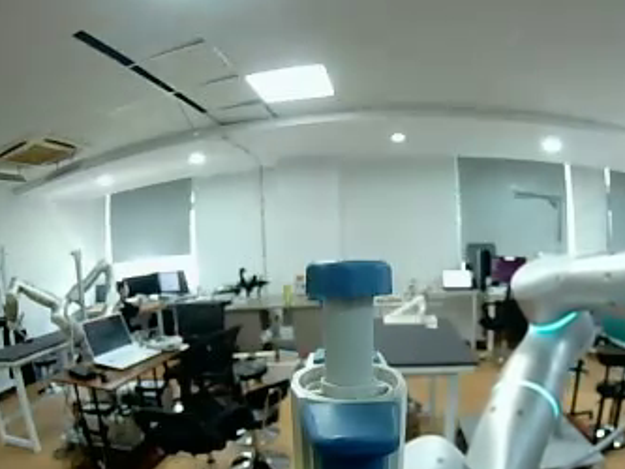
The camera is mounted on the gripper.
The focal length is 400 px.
The range from the camera to pixel 466,385 is 330 centimetres.
Seen from the camera, pixel 569,166 lies at a depth of 487 centimetres.
Pixel 224,353 has a depth from the camera of 211 centimetres.
From where the picture was taken, pixel 443,98 is about 338 centimetres away.
From where the picture was taken, pixel 554,169 is about 491 centimetres away.
The camera's distance to pixel 554,166 comes out to 492 centimetres.
The depth at pixel 53,423 is 275 centimetres.
